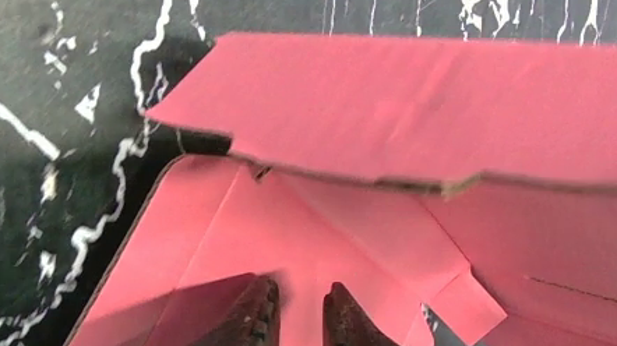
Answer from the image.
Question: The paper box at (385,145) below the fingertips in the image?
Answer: no

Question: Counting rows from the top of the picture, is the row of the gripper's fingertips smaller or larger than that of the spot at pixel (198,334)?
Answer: smaller

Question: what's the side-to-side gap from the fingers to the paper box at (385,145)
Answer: 1.2 cm to the right

